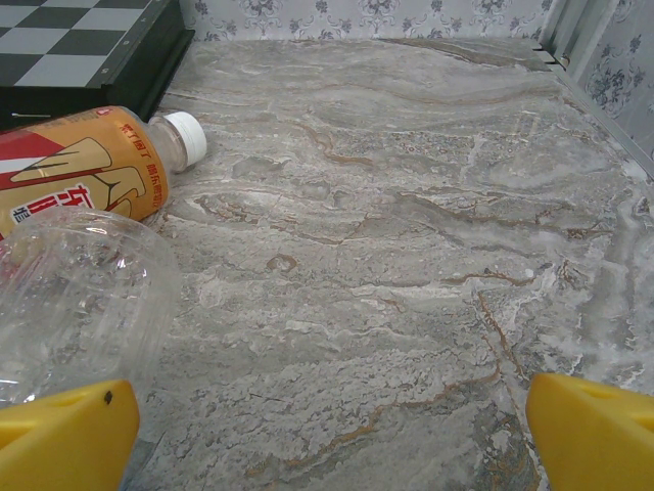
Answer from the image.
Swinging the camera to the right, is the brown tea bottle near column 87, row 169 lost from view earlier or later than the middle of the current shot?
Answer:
earlier
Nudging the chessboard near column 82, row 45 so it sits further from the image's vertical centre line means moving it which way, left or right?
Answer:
left
